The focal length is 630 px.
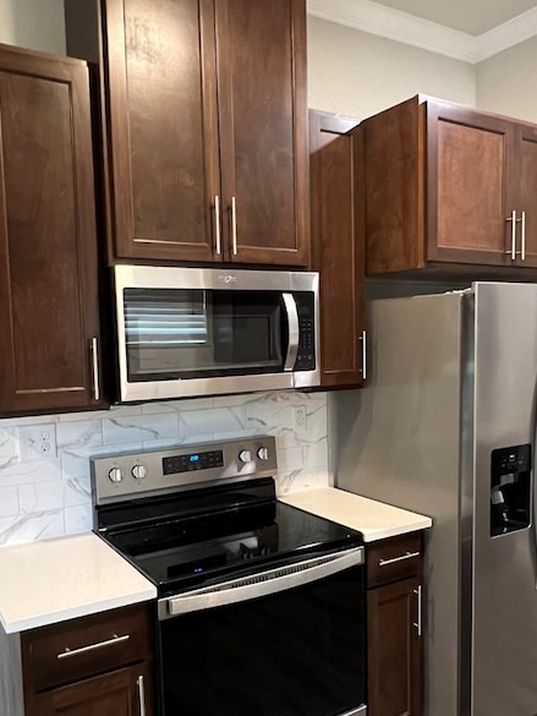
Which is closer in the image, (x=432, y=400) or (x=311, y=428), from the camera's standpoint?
(x=432, y=400)

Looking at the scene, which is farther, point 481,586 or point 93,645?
point 481,586

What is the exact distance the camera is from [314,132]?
236 centimetres

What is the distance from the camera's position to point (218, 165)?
204cm

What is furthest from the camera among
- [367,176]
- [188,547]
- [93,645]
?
[367,176]

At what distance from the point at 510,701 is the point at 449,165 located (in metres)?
1.98

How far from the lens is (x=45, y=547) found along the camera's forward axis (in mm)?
2050

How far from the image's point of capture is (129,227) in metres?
1.90

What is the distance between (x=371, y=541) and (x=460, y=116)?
1564 millimetres

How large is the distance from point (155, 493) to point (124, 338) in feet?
2.21

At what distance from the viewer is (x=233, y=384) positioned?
209cm

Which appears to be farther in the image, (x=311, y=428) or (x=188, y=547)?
(x=311, y=428)

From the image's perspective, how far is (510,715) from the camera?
7.39ft

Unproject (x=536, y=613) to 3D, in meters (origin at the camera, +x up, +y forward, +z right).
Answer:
(-0.96, 2.32, 1.01)

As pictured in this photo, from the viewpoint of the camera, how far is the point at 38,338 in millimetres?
1824

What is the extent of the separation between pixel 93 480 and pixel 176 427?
36cm

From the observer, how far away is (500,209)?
97.9 inches

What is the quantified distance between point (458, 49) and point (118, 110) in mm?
2037

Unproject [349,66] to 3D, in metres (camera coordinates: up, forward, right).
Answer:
(1.29, 2.88, 0.36)

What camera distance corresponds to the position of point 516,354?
2.19 meters

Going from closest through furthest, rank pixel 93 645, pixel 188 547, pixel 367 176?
pixel 93 645 < pixel 188 547 < pixel 367 176

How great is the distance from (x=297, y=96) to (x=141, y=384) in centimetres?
113

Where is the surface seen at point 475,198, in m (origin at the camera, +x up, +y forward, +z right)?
(0.60, 2.41, 0.78)
